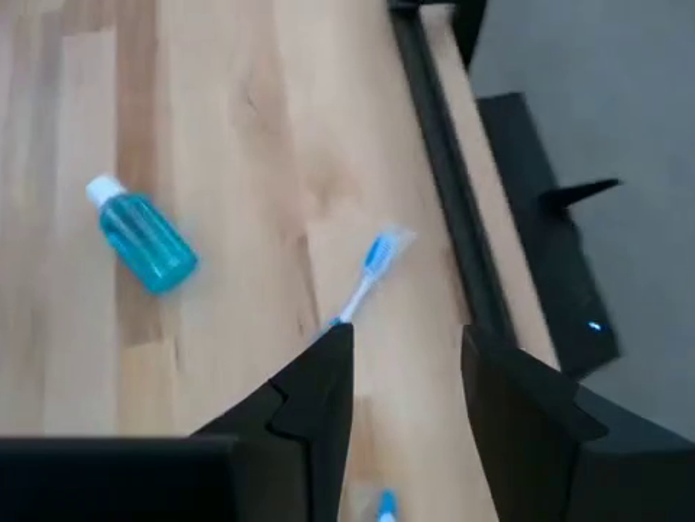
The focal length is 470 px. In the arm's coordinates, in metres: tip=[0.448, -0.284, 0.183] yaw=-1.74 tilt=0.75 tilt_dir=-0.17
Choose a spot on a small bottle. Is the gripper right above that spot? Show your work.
Small bottle: pixel (155, 253)
Going straight down, the gripper lands at: (377, 412)
Offset right in the picture ≈ -0.144 m
Offset up in the picture ≈ 0.095 m
Picture right, in the arm's axes = (cos(yaw), sin(yaw)) = (cos(-1.74), sin(-1.74)) = (-0.168, -0.986)
Picture up, in the arm's axes = (-sin(yaw), cos(yaw)) = (0.986, -0.168)
Move = offset right · picture right + offset up · picture up = -0.144 · (-0.168, -0.986) + 0.095 · (0.986, -0.168) = (0.118, 0.126) m
Target = tip + move = (0.448, -0.284) + (0.118, 0.126) = (0.566, -0.158) m
Distance to move = √(0.118² + 0.126²) = 0.173 m
Lined up (within 0.02 m)? 0.173 ≥ 0.02, so no
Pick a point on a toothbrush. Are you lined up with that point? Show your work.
Toothbrush: pixel (394, 239)
Going straight down, the gripper lands at: (377, 412)
Offset right in the picture ≈ 0.011 m
Offset up in the picture ≈ 0.112 m
Picture right, in the arm's axes = (cos(yaw), sin(yaw)) = (cos(-1.74), sin(-1.74)) = (-0.168, -0.986)
Picture up, in the arm's axes = (-sin(yaw), cos(yaw)) = (0.986, -0.168)
Move = offset right · picture right + offset up · picture up = 0.011 · (-0.168, -0.986) + 0.112 · (0.986, -0.168) = (0.109, -0.030) m
Target = tip + move = (0.448, -0.284) + (0.109, -0.030) = (0.557, -0.314) m
Distance to move = √(0.109² + (-0.030)²) = 0.113 m
Lined up (within 0.02 m)? 0.113 ≥ 0.02, so no
